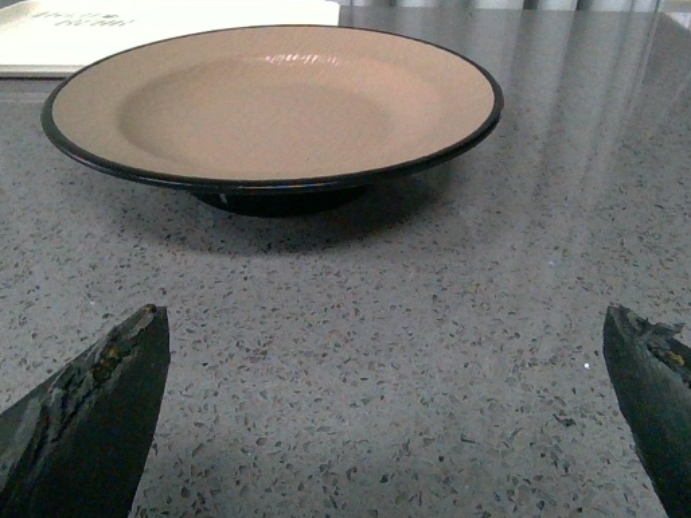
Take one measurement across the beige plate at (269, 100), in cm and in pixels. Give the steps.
Actual span ≈ 20.6 cm
Opposite edges: (42, 121), (499, 121)
Span in the image = 499 - 42 = 457 px
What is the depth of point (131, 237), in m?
0.239
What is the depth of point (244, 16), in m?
0.609
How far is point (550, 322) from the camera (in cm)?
19.3
